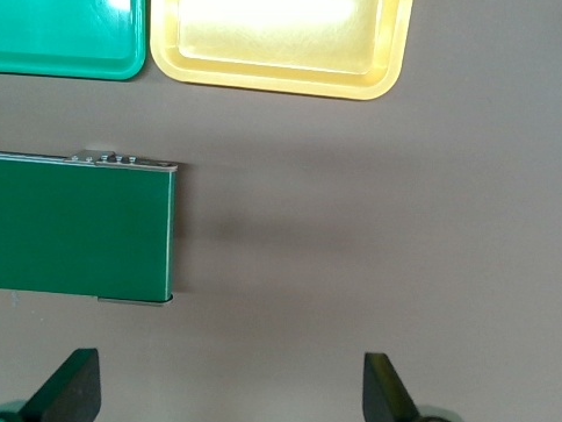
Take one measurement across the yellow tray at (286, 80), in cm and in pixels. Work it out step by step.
Physical span ≈ 26.7 cm
Edges: (151, 5), (410, 9)
Span in pixels = √((410 - 151)² + (9 - 5)²) = 259 px
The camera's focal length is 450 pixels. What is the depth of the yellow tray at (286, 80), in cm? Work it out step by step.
Depth = focal length × physical span / span in pixels = 450 × 26.7 / 259 = 46.4 cm
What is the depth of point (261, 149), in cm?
52.5
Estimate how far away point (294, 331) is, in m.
0.59
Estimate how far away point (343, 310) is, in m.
0.58
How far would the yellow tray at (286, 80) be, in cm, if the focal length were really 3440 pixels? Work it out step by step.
Depth = focal length × physical span / span in pixels = 3440 × 26.7 / 259 = 354.6 cm
